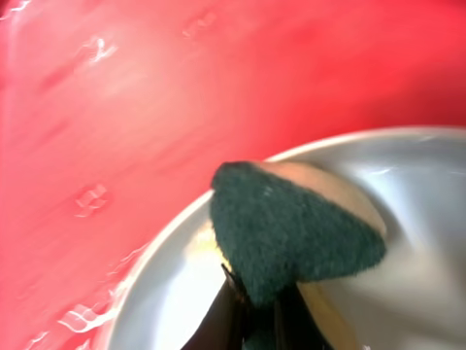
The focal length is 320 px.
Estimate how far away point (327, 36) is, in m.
0.096
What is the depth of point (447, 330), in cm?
9.5
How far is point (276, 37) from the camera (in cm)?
9.8
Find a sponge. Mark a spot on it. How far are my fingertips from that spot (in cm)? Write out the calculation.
Where the fingertips would meet: pixel (257, 287), depth ≈ 9.5 cm
Sponge: pixel (297, 223), depth ≈ 8.1 cm
Forward = object depth - fingertip depth = 8.1 - 9.5 = -1.4 cm
Right of the fingertips ≈ 1.0 cm
Down from the fingertips ≈ -2.2 cm
Total distance = sqrt(forward^2 + right^2 + down^2) = sqrt((-1.4)^2 + 1.0^2 + (-2.2)^2) = 2.8 cm
